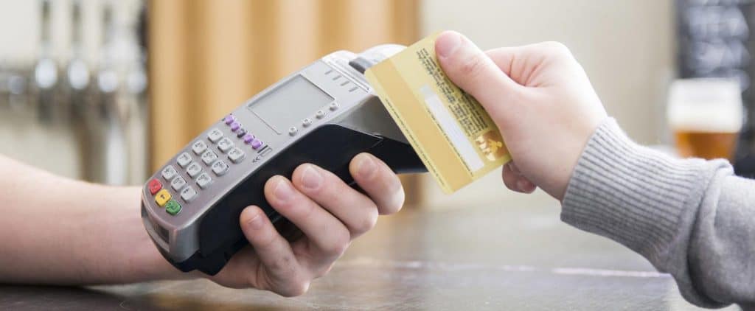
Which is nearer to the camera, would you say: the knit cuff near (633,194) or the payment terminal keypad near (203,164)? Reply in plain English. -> The knit cuff, by the look of it.
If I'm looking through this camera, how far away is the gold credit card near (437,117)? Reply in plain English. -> Maybe 71 cm.
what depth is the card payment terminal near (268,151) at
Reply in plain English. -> Roughly 72 cm.
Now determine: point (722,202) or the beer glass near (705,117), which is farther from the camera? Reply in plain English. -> The beer glass near (705,117) is the more distant one.
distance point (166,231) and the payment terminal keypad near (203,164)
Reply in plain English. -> It's about 5 cm.
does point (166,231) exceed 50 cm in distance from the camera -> yep
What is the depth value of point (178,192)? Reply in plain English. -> It's roughly 73 cm from the lens.
